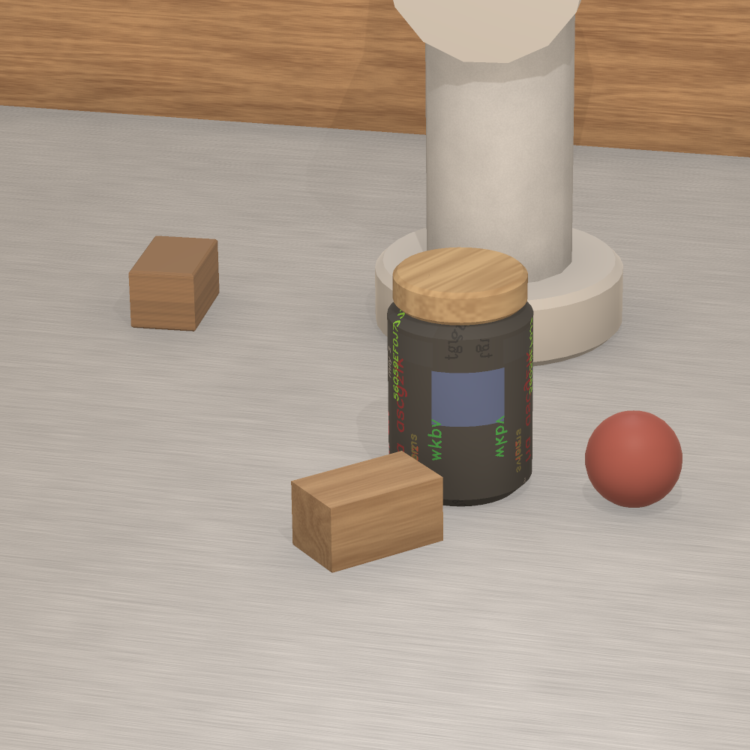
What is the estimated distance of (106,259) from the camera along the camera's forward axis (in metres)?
1.66

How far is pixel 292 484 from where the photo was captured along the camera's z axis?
1.32 m

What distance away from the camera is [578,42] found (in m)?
1.79

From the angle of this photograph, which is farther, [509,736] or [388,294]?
[388,294]

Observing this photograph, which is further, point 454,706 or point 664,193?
point 664,193

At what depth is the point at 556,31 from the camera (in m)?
1.45

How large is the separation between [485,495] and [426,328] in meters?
0.08

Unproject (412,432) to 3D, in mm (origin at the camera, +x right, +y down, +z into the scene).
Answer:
(16, 25, 1357)

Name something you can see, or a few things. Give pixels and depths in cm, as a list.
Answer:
- block [367, 511]: 130.9 cm

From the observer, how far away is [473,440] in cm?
135.0

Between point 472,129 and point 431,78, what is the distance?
0.111ft

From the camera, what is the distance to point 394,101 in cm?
183.6

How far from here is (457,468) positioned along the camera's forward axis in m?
1.35

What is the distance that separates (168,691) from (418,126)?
2.254ft

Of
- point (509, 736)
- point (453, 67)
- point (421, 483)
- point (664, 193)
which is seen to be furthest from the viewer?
point (664, 193)

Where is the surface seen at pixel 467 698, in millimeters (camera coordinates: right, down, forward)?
(36, 126, 1209)

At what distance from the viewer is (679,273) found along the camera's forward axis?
162.6cm

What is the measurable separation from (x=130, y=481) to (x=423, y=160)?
1.501ft
